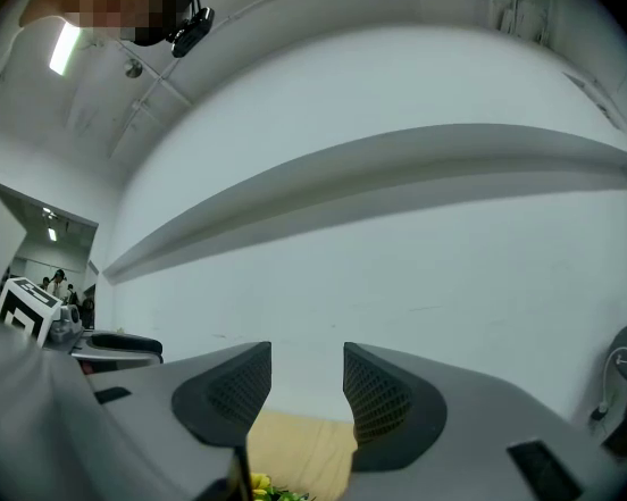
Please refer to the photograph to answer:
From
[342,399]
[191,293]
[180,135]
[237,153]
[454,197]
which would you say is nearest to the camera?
[342,399]

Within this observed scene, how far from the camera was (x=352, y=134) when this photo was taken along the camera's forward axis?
0.416m

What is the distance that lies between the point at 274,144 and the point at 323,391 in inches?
31.05

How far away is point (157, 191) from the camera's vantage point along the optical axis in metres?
0.817

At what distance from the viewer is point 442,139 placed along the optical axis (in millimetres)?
385

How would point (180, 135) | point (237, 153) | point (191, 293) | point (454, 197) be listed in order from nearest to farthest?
point (454, 197) < point (237, 153) < point (191, 293) < point (180, 135)

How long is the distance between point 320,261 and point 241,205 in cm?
39.0

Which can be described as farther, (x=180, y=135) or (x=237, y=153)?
(x=180, y=135)

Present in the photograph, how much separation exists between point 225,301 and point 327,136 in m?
0.680

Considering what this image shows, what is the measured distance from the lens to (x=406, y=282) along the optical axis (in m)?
0.431

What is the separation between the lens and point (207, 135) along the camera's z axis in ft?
2.471

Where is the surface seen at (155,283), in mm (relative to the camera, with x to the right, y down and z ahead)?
(-1034, 207, 856)

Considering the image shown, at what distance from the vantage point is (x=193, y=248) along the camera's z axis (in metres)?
0.769

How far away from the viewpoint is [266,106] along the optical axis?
0.629m

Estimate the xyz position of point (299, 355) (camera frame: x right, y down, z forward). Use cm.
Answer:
(-4.2, 32.0, 47.0)

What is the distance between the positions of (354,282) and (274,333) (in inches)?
12.11

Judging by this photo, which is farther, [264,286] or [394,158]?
[264,286]

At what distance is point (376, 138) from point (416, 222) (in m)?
0.261

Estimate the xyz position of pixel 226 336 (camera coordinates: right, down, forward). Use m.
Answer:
(-0.335, 0.334, 0.571)

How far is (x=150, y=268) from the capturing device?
3.024 ft

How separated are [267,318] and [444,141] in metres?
0.789

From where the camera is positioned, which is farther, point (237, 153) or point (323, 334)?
point (237, 153)

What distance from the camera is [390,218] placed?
0.492 metres
